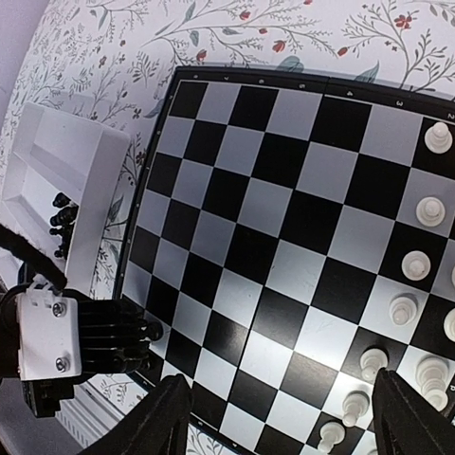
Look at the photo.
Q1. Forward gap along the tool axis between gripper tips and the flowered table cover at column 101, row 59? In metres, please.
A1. 0.327 m

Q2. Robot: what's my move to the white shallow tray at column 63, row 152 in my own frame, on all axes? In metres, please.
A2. left 0.270 m, then up 0.025 m, then forward 0.292 m

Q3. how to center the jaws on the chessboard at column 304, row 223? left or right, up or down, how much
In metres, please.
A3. right 0.017 m, then up 0.006 m

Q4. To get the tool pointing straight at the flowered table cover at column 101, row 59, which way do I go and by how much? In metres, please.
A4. left 0.219 m, then up 0.136 m

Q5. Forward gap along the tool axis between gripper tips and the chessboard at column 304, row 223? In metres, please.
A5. 0.113 m

